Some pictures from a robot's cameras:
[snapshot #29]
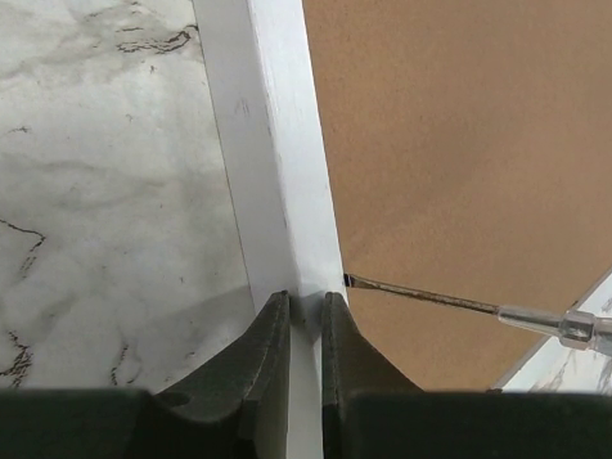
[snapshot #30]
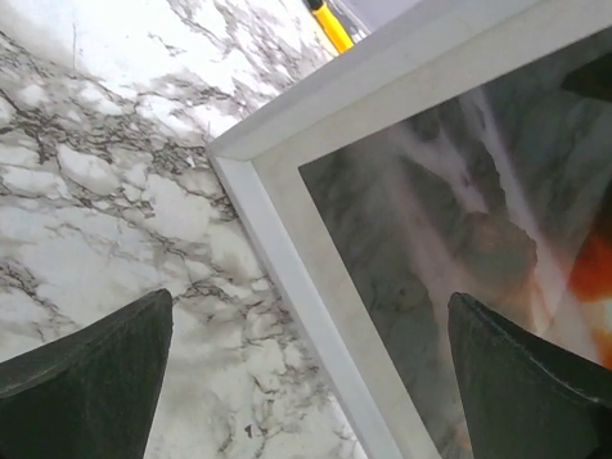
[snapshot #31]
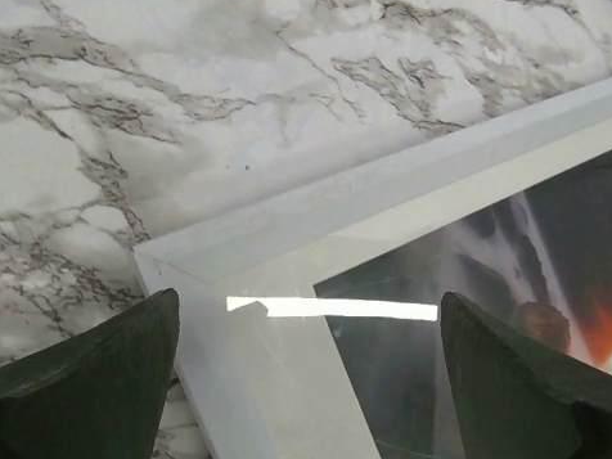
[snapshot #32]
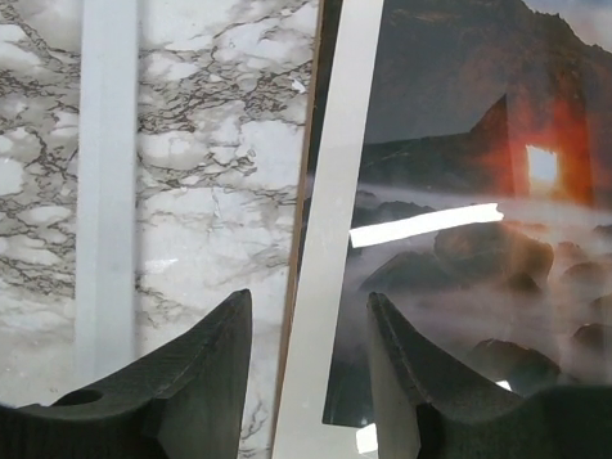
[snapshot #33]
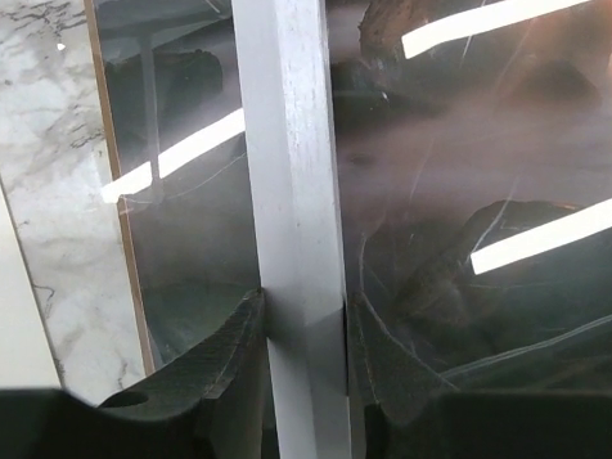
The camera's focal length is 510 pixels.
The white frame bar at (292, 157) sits 12.8 cm from the camera.
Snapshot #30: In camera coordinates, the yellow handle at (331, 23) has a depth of 58.9 cm.
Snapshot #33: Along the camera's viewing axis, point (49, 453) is 3.8 cm out.
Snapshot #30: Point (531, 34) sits 20.2 cm from the camera.
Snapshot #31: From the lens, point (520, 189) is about 30.0 cm away.
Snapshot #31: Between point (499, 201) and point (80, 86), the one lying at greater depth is point (499, 201).
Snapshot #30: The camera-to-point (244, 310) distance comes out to 38.0 cm.
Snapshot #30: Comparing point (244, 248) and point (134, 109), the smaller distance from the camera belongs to point (134, 109).
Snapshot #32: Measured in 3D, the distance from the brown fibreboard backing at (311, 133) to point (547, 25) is 17.5 cm.
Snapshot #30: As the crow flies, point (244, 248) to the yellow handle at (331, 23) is 32.8 cm.
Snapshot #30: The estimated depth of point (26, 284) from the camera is 25.6 cm.
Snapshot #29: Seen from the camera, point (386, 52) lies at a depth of 18.2 cm.
